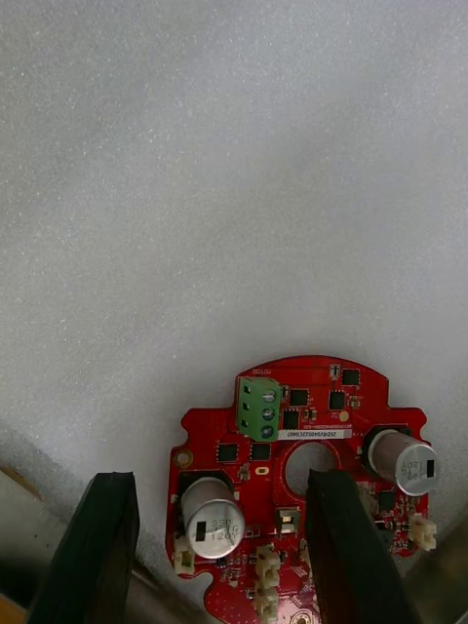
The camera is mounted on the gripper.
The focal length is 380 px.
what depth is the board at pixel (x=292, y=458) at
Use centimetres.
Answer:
12.6 cm from the camera.
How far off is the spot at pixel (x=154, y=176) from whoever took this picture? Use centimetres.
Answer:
I'd estimate 11.1 cm.
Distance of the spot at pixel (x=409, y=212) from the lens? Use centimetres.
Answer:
Approximately 12.7 cm.
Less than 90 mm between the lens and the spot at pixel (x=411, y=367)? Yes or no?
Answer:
no
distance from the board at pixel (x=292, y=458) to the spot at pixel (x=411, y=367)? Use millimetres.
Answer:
I get 53 mm.
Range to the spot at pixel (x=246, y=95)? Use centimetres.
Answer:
It's about 11.3 cm away.
